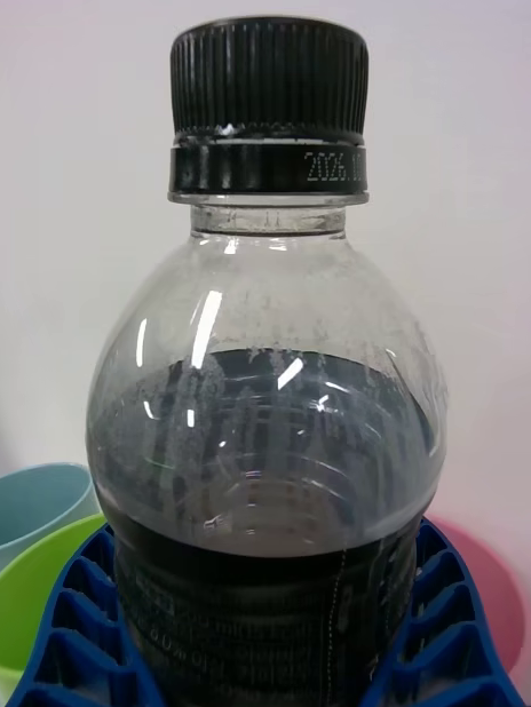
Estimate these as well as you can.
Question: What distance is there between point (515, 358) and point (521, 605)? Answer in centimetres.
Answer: 14.6 centimeters.

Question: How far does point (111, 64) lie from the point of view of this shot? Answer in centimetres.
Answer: 43.4 centimeters.

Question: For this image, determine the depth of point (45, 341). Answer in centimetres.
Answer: 66.1 centimeters.

